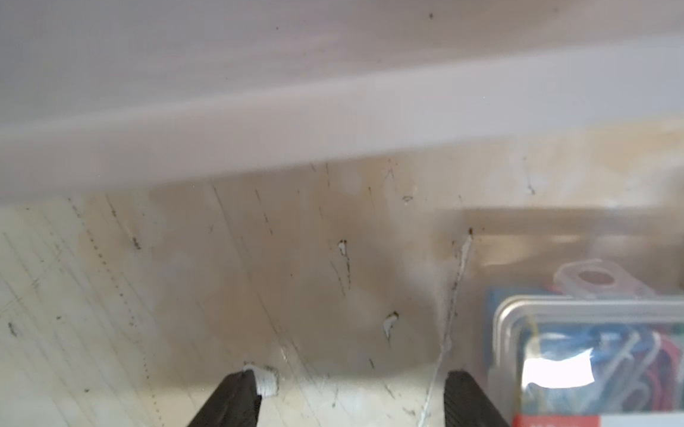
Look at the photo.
**Question:** Is the camera more than 15 cm away from point x=656, y=353?
1: No
2: Yes
**Answer:** 1

**Question:** How long would a straight line from point x=309, y=217 to the end case near x=620, y=384 be?
1: 13.3 cm
2: 7.4 cm
3: 24.1 cm
4: 43.4 cm
**Answer:** 2

**Question:** Range to the end case near x=620, y=384?
1: 4.2 cm
2: 8.5 cm
**Answer:** 2

**Question:** Guess how far point x=631, y=178 is from the lens.
1: 9.8 cm
2: 20.6 cm
**Answer:** 1

**Question:** What's the as-the-crow-flies distance from point x=8, y=225 to point x=365, y=421?
1: 2.2 cm
2: 10.5 cm
3: 23.0 cm
4: 4.8 cm
**Answer:** 2

**Question:** I want to know how far point x=272, y=280 is from point x=44, y=229.
1: 2.8 cm
2: 1.4 cm
3: 5.8 cm
**Answer:** 3

**Question:** I'd like the distance from the camera to point x=309, y=217.
1: 7.0 cm
2: 10.1 cm
**Answer:** 2

